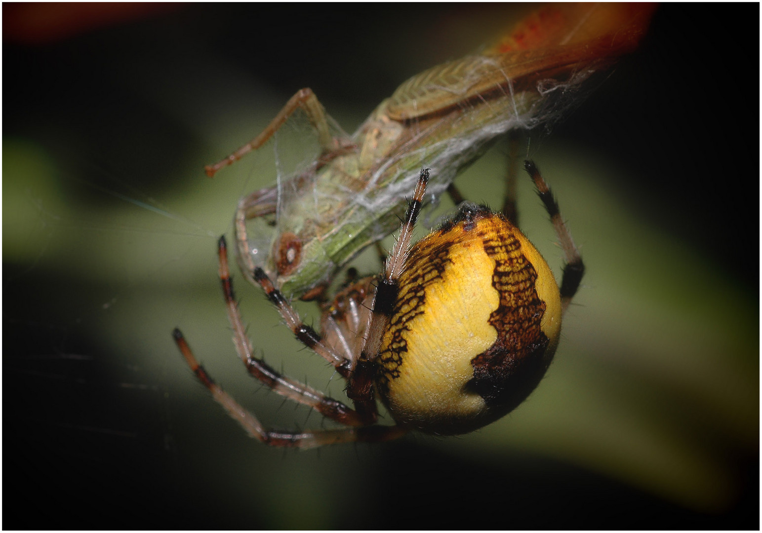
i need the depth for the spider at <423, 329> 1.0 inches
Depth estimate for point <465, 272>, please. 1.0 inches
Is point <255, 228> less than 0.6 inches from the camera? no
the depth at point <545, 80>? 1.1 inches
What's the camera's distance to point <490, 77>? 1.1 inches
